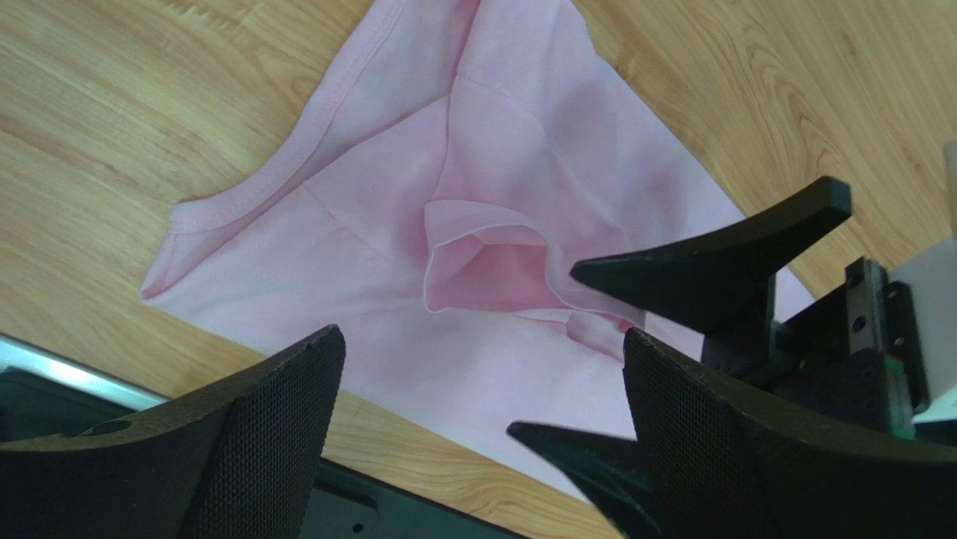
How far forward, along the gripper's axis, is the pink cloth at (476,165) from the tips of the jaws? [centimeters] 14.0 cm more.
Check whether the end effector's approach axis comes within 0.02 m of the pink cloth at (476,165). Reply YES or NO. NO
